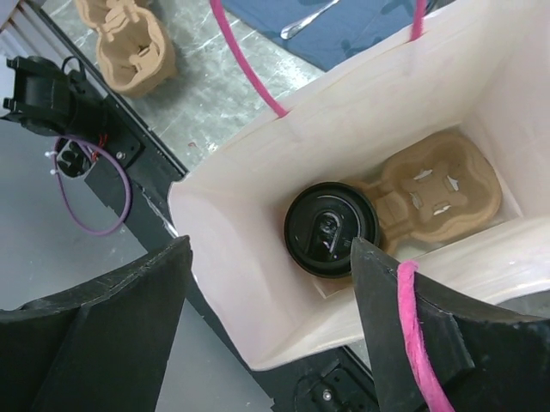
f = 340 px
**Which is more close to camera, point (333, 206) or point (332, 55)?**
point (333, 206)

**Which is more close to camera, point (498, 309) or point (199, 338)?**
point (498, 309)

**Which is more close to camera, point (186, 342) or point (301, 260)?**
point (301, 260)

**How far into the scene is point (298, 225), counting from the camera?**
31.3 centimetres

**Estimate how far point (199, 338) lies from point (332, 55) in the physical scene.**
42.3 centimetres

